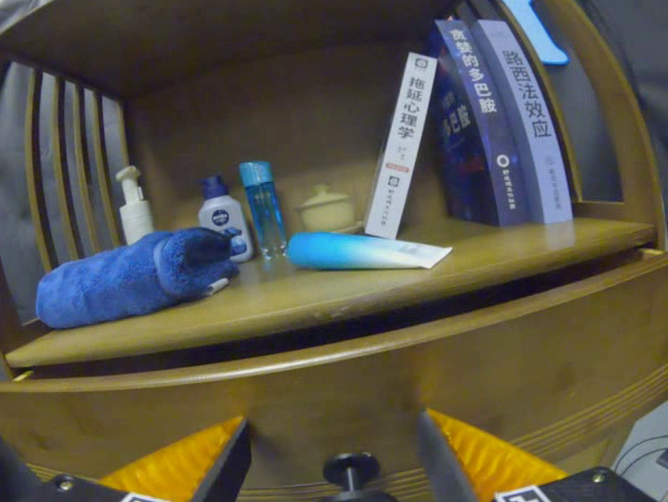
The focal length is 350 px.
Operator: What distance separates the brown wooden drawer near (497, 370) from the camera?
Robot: Around 138 millimeters
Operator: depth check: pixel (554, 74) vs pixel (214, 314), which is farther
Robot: Pixel (554, 74)
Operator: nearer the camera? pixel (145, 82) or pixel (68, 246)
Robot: Pixel (68, 246)
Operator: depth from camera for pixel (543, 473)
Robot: Around 72 millimeters
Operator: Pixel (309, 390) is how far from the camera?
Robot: Around 136 millimeters
